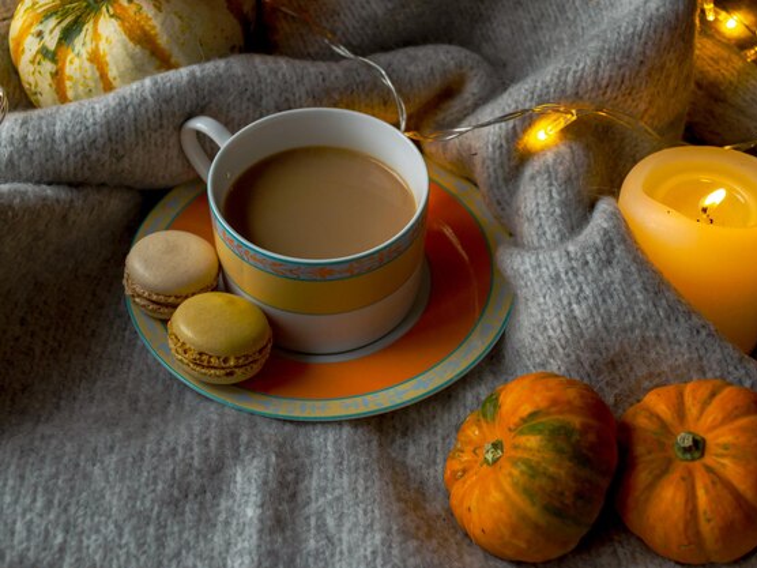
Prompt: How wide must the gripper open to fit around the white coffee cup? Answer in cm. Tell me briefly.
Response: Around 9 cm across.

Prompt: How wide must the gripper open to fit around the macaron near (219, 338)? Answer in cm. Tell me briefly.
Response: Around 4 cm across.

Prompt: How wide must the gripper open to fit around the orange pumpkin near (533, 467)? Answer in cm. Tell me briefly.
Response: Around 7 cm across.

